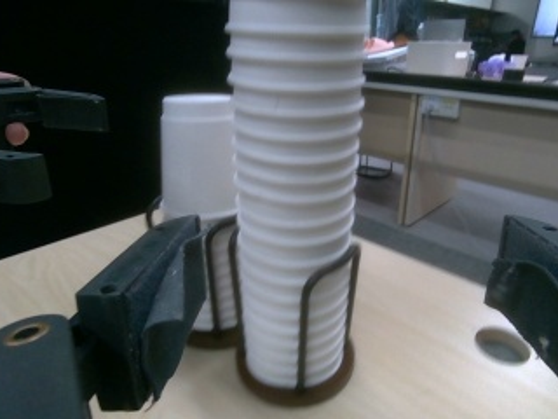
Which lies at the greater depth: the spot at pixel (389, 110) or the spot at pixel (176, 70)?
the spot at pixel (389, 110)
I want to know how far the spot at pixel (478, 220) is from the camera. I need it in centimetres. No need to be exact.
193 cm
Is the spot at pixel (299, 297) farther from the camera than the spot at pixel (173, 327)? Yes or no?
yes
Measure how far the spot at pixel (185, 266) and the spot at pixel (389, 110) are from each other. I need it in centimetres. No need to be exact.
178 cm
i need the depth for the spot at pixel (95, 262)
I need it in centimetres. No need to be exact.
50 cm
